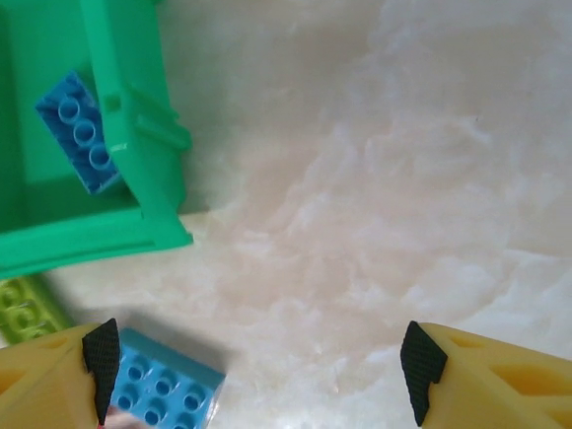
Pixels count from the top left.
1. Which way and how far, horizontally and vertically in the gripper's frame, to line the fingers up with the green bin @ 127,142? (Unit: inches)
left: 1.9 inches; up: 1.1 inches
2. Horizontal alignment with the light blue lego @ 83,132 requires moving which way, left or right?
left
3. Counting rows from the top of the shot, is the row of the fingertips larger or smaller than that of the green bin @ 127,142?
larger
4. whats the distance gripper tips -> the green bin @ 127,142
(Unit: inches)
3.4 inches
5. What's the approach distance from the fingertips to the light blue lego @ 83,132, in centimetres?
13.1 centimetres
